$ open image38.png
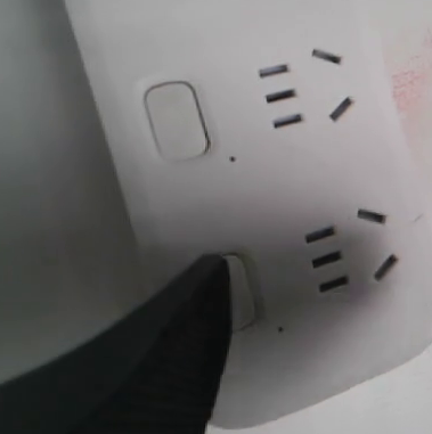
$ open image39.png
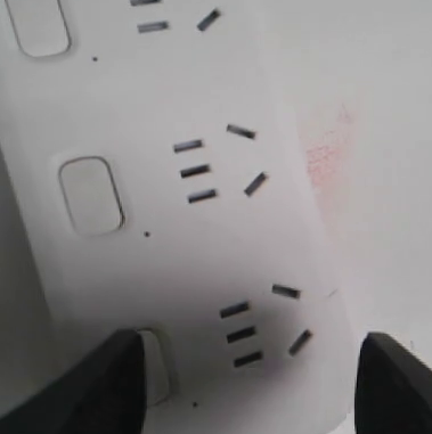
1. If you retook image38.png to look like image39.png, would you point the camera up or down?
up
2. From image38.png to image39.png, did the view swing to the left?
no
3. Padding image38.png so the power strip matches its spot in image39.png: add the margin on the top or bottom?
top
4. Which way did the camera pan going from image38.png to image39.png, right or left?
right
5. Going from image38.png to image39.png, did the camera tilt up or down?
up
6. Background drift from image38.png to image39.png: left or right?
left
